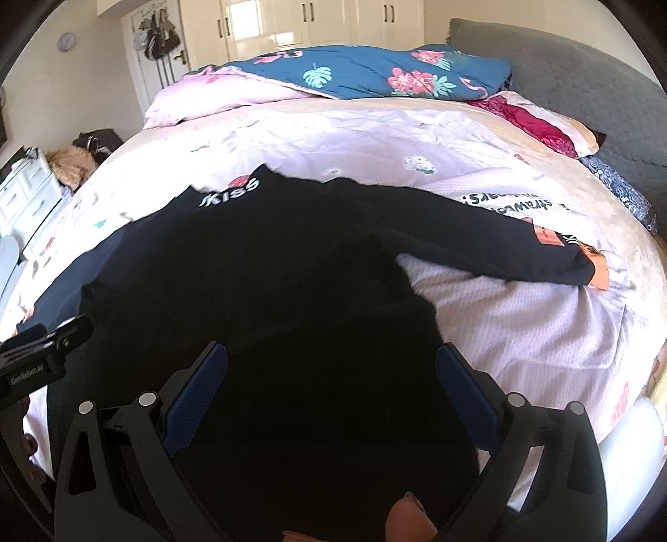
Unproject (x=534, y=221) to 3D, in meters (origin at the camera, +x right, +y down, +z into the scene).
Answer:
(0.302, -0.079, 0.286)

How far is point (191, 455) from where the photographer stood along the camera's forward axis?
12.5 centimetres

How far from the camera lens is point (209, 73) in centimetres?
89.5

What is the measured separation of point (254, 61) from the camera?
850 millimetres

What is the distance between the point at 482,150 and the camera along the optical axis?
1.380 feet

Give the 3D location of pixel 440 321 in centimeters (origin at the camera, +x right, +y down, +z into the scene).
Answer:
(8.7, 3.8, 19.0)

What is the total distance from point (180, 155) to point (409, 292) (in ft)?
1.996

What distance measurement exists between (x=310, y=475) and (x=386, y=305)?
0.129m

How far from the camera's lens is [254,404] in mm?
150

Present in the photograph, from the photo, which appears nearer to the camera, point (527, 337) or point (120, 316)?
point (527, 337)

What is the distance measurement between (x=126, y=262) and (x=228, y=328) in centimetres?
21.3

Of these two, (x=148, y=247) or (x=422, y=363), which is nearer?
(x=422, y=363)

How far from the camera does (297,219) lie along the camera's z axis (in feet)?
0.932

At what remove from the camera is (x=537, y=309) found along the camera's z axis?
0.184m

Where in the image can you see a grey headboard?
(583, 96)

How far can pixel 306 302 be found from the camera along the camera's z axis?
0.206 meters

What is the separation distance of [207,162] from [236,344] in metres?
0.439

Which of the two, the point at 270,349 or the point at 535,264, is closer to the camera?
the point at 270,349
